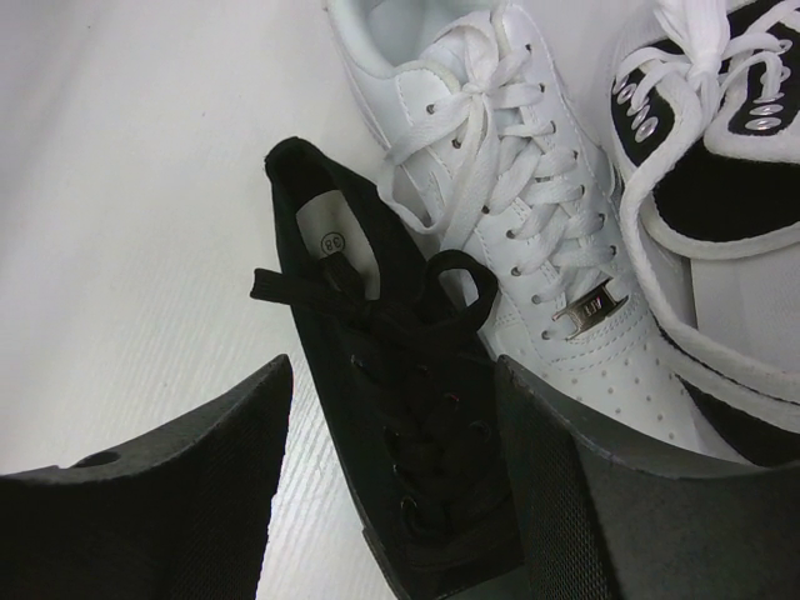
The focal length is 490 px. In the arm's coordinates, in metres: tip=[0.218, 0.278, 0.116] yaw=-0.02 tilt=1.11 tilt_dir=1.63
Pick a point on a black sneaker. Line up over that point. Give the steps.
Black sneaker: at (401, 365)
Where the gripper would land: (412, 380)
Error right in the image ≈ -0.004 m
Error up in the image ≈ 0.005 m
Image right, in the arm's axes = (cos(yaw), sin(yaw)) = (cos(-0.02), sin(-0.02)) = (1.000, -0.020)
Image up, in the arm's axes = (-sin(yaw), cos(yaw)) = (0.020, 1.000)
Move = error right · image right + error up · image up = -0.004 · (1.000, -0.020) + 0.005 · (0.020, 1.000) = (-0.004, 0.005) m
Goal = tip + move = (0.218, 0.278) + (-0.004, 0.005) = (0.214, 0.283) m
Length of the move = √((-0.004)² + 0.005²) = 0.006 m
Lined up before the move (within 0.02 m)? 0.006 < 0.02, so yes
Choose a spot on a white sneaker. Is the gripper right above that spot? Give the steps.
White sneaker: at (495, 174)
Where the gripper would land: (412, 380)
Error right in the image ≈ 0.035 m
Error up in the image ≈ 0.066 m
Image right, in the arm's axes = (cos(yaw), sin(yaw)) = (cos(-0.02), sin(-0.02)) = (1.000, -0.020)
Image up, in the arm's axes = (-sin(yaw), cos(yaw)) = (0.020, 1.000)
Move = error right · image right + error up · image up = 0.035 · (1.000, -0.020) + 0.066 · (0.020, 1.000) = (0.036, 0.065) m
Goal = tip + move = (0.218, 0.278) + (0.036, 0.065) = (0.254, 0.343) m
Length of the move = √(0.036² + 0.065²) = 0.074 m
Lined up (within 0.02 m)? 0.074 ≥ 0.02, so no
